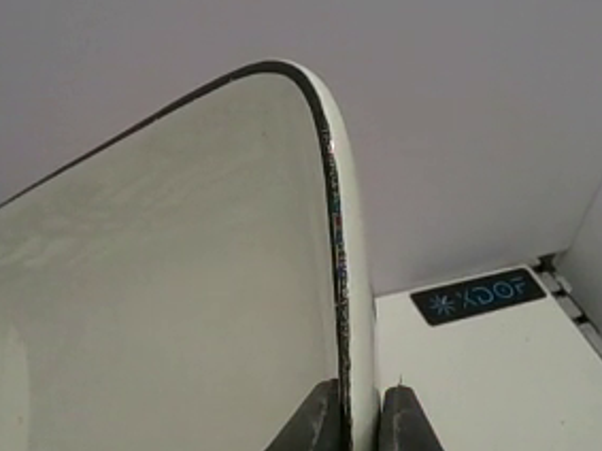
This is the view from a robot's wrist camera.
In this image, the depth of the point at 245,226 is roughly 19.7 cm.
Along the camera's viewing axis, the point at 452,273 is 63.5 cm out.
The point at 98,101 has a depth from the camera of 42.5 cm.
The depth of the point at 534,190 is 60.8 cm.
The point at 35,49 has a depth from the camera of 39.5 cm.
Compared with the point at 192,60, the point at 379,126 is farther from the lens by 7.7 cm.
Straight-line distance, the point at 35,49 to the point at 534,190: 36.3 cm.
